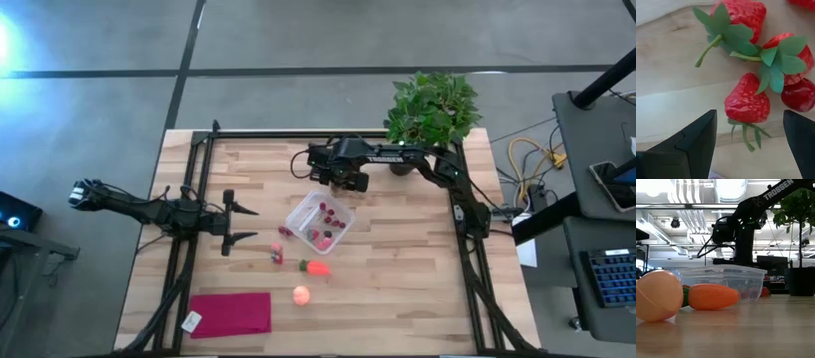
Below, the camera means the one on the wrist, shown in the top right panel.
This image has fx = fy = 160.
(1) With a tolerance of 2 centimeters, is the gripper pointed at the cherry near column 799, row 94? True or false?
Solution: False
